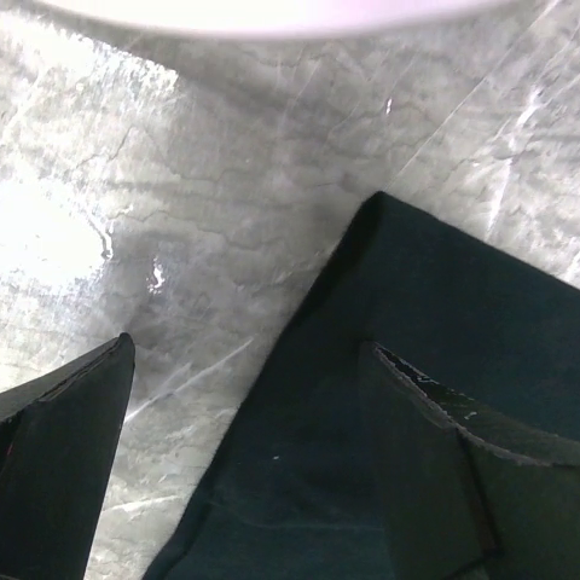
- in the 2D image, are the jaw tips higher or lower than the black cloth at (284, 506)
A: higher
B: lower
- A
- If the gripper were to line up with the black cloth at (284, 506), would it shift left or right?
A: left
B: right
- B
